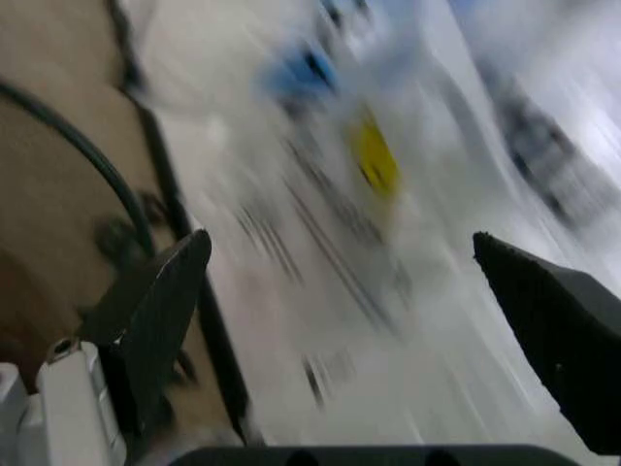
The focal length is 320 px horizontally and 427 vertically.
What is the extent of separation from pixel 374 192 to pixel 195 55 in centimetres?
40.1

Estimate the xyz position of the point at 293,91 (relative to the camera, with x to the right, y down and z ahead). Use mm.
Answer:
(-16, -112, 325)

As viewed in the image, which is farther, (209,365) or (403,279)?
(209,365)

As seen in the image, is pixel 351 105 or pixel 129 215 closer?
pixel 351 105

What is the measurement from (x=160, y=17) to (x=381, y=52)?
1.630ft

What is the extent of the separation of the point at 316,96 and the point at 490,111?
0.154 m

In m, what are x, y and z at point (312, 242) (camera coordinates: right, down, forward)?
(0.004, 0.004, 0.291)

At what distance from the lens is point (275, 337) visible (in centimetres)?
28.6

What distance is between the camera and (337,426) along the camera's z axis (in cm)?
24.0

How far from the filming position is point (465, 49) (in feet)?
0.786

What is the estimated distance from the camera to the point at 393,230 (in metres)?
0.253

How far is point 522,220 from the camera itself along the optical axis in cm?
19.9

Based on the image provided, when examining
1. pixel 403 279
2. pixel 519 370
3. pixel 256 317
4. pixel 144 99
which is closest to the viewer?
pixel 519 370

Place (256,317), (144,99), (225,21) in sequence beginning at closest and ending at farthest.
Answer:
1. (256,317)
2. (225,21)
3. (144,99)

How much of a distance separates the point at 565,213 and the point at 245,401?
1.384ft

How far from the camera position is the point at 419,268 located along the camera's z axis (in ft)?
0.769

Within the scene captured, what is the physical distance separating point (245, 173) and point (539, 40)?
10.43 inches

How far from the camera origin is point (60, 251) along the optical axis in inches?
16.64

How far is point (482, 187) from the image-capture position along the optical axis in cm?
21.9

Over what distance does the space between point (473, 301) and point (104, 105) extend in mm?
671

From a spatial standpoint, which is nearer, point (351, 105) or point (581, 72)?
point (581, 72)

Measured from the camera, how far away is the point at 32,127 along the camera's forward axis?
47.6 centimetres

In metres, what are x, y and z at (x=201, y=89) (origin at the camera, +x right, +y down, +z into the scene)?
(-0.176, -0.180, 0.512)
